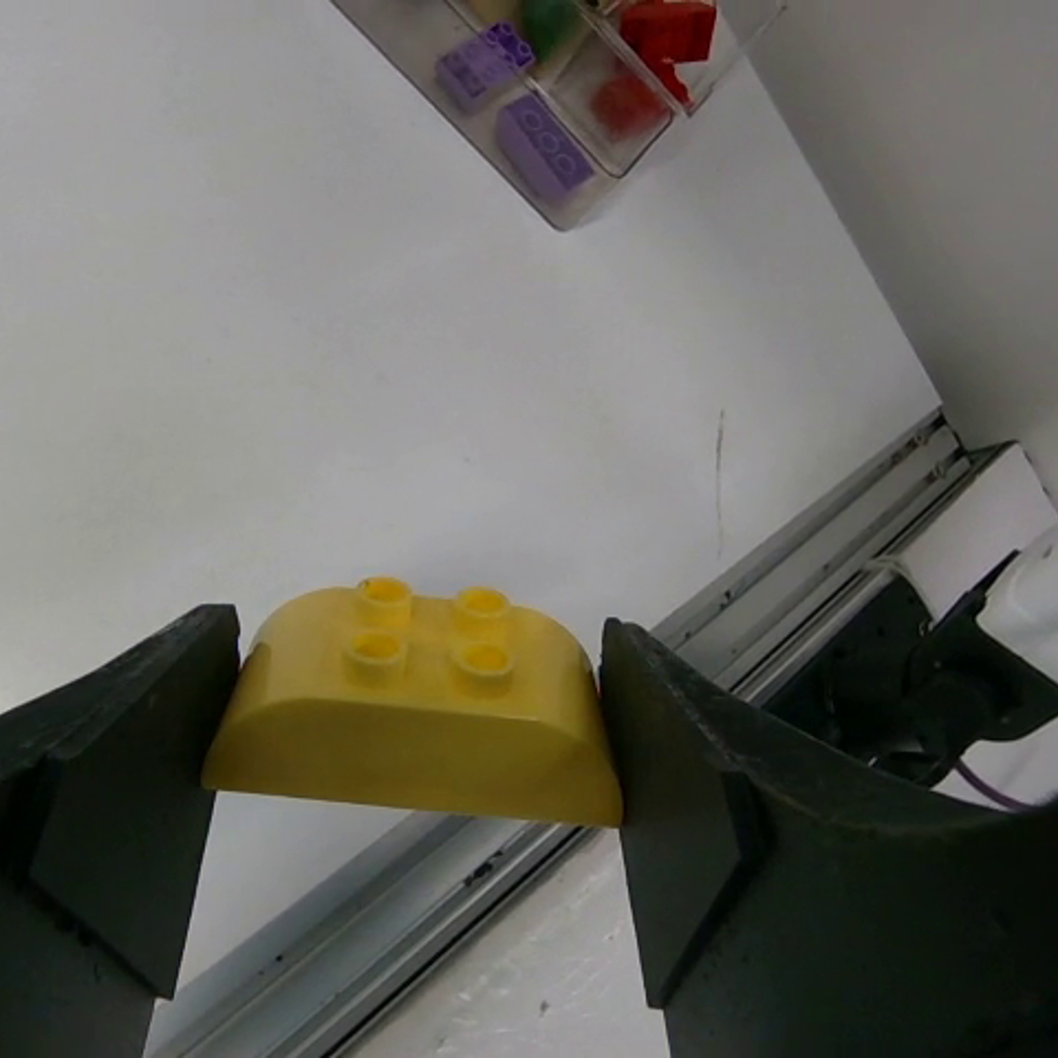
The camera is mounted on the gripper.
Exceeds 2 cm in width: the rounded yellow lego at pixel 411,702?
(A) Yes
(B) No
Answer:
A
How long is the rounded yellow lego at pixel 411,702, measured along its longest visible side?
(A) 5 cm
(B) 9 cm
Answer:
A
